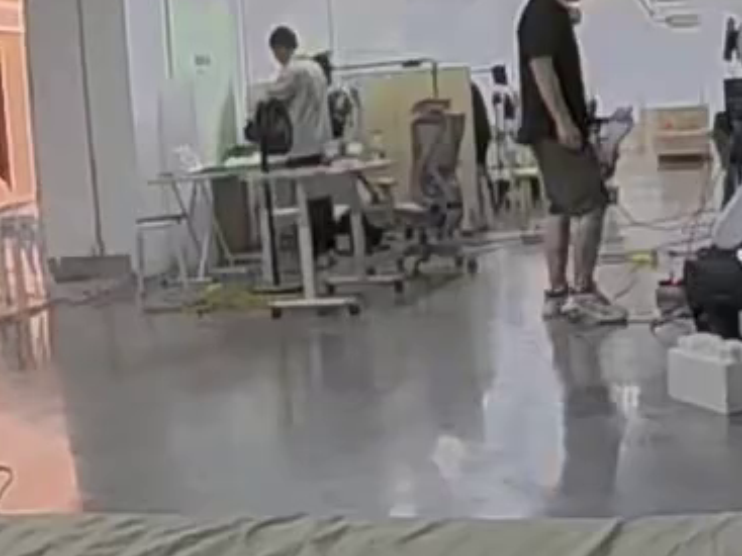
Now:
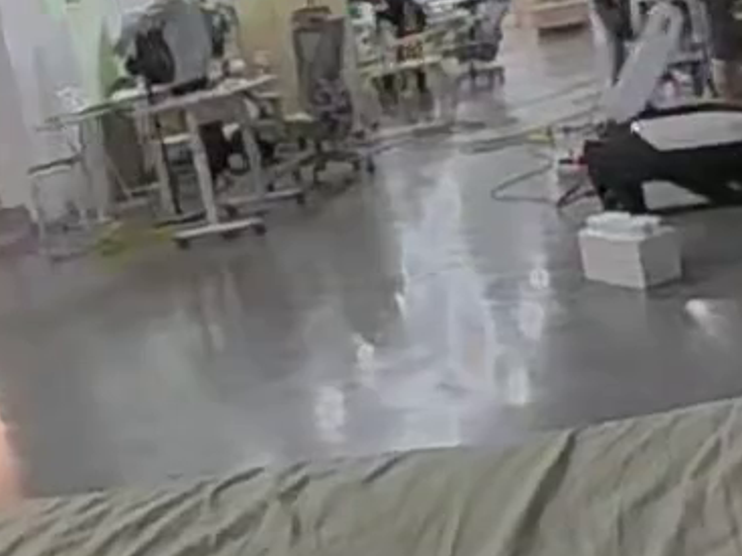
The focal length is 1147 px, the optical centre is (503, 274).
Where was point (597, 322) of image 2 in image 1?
[675, 440]
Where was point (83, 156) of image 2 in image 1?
[191, 215]
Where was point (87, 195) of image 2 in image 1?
[190, 253]
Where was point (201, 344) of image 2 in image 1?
[281, 411]
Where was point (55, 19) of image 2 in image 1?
[182, 78]
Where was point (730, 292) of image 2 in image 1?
out of view
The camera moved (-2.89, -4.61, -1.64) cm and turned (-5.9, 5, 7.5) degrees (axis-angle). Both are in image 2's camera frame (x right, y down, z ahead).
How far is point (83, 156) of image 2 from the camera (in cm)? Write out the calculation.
Match in image 1: (191, 215)
Lens distortion: too large to triangulate
Depth by eye ≈ 605.4 cm
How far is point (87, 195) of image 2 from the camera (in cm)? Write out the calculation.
Match in image 1: (190, 253)
Lens distortion: too large to triangulate
Depth by eye ≈ 609.9 cm
